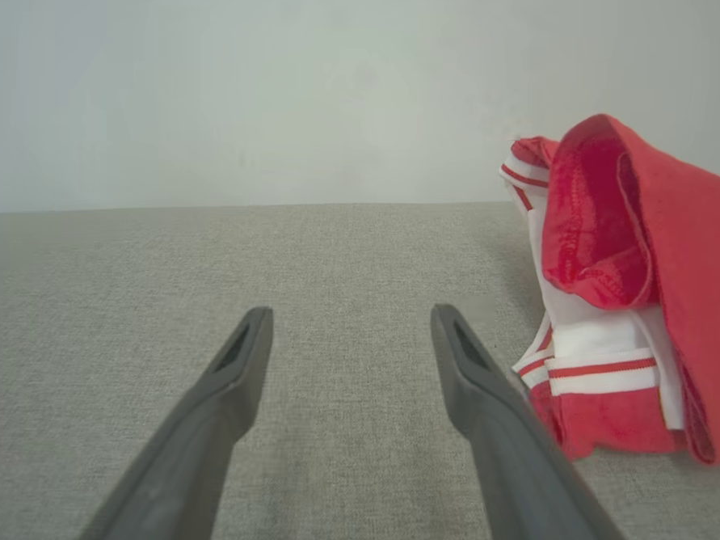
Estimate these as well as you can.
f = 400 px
[request] How far off is the surface at (x=144, y=346) from whoever took this picture?
[reply] 210 millimetres
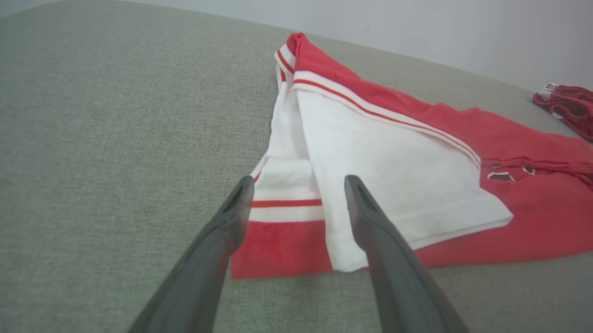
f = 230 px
[request] How far off is the surface at (x=427, y=95) from whoever took this picture?
[reply] 286 millimetres
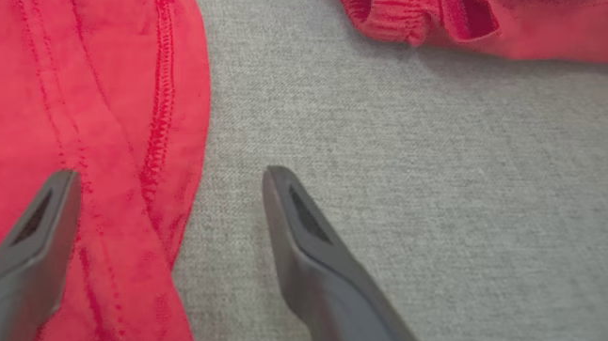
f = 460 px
[request] How far off is the surface at (x=493, y=50) from whoever took this picture?
[reply] 172 millimetres
